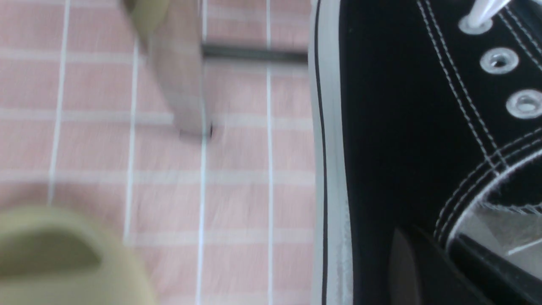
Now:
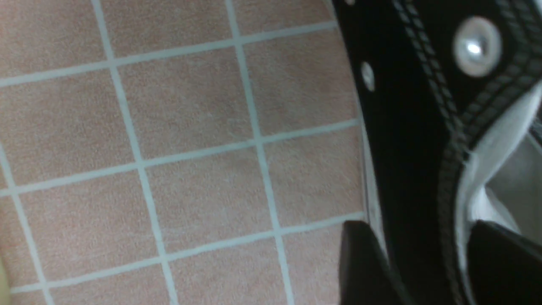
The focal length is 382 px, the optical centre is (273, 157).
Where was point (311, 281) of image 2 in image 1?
out of view
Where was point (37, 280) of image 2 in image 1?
out of view
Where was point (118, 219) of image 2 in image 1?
out of view
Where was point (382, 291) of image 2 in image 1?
on the gripper
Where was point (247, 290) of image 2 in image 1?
out of view
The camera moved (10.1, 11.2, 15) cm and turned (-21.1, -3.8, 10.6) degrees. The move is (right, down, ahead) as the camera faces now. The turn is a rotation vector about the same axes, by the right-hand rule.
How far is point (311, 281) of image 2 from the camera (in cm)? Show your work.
In image 1: out of view, so can't triangulate
Depth ≈ 16.6 cm
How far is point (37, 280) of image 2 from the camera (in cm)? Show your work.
In image 1: out of view, so can't triangulate
Depth ≈ 15.3 cm
